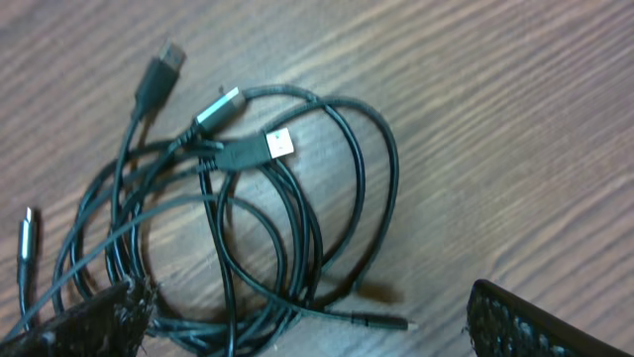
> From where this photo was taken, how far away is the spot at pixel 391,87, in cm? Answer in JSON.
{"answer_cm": 19.4}
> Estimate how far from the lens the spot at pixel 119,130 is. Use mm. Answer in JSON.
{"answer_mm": 193}
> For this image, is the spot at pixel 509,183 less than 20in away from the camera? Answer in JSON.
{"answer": true}
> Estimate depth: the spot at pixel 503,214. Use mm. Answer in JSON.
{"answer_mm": 191}
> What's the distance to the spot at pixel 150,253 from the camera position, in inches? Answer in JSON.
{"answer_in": 7.5}
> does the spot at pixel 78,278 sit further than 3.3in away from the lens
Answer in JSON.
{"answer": true}
